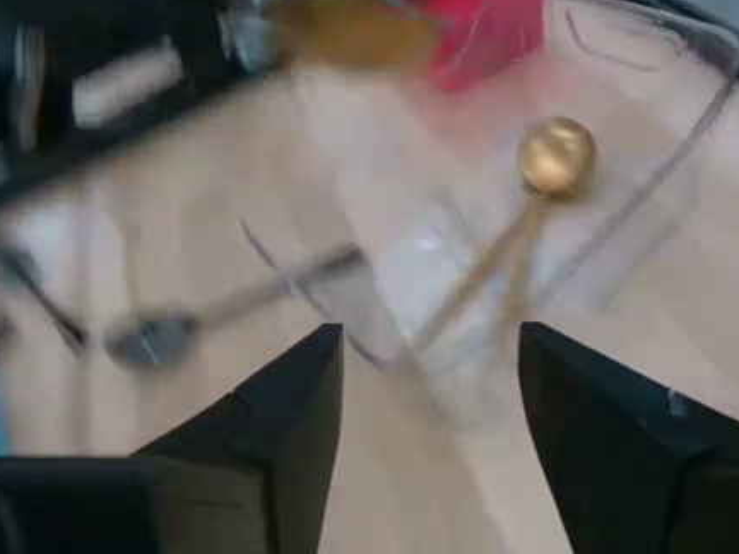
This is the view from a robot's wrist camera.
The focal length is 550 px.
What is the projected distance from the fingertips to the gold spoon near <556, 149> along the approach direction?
Around 27.8 cm to go.
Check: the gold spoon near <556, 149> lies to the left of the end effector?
No.
